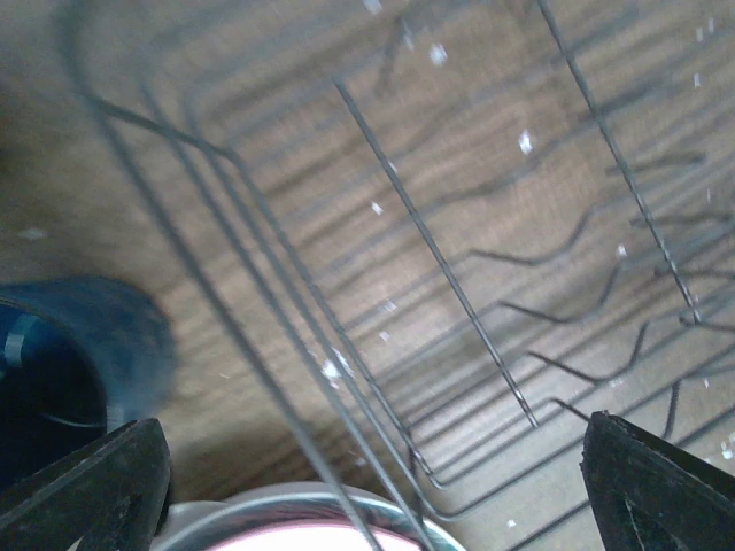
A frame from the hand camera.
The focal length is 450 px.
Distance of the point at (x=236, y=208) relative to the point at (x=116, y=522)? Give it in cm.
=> 17.4 centimeters
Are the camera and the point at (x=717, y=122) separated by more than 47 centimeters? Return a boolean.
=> false
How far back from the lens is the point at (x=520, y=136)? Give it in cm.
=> 24.6 centimeters
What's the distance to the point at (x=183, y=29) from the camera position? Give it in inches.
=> 8.7 inches
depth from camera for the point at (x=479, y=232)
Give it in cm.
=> 24.9 centimeters
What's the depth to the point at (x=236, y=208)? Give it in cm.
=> 23.3 centimeters
